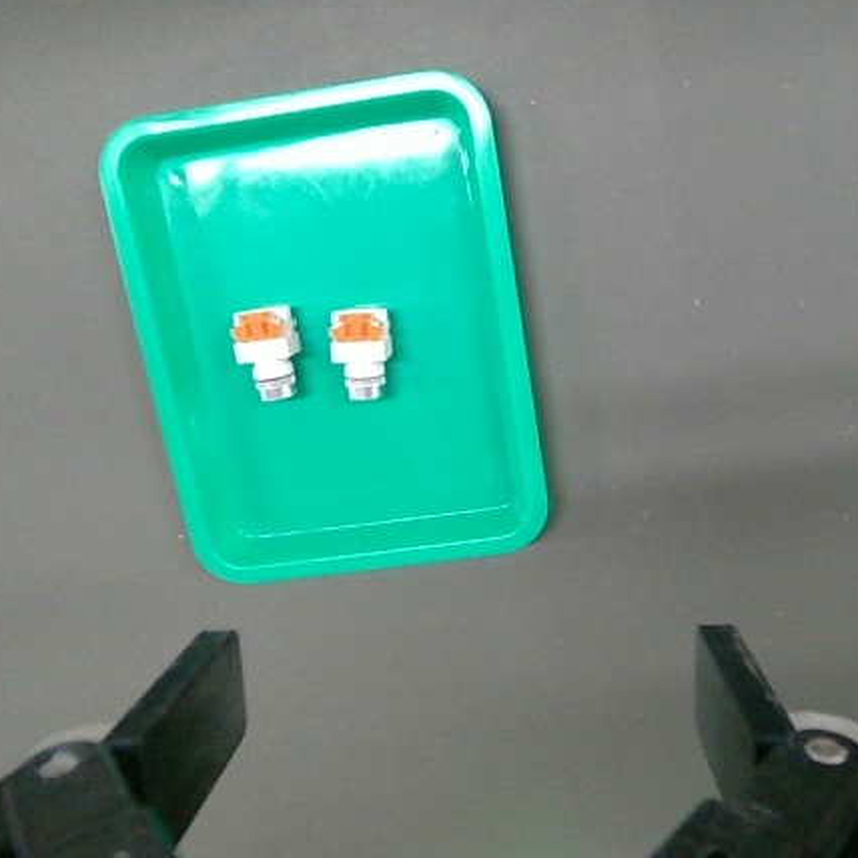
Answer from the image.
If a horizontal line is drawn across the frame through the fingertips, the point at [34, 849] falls below it.
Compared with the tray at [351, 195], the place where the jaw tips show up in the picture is lower.
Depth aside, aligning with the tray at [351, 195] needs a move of 10.7 cm to the left and 16.0 cm up.
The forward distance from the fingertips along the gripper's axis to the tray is 38.6 cm.
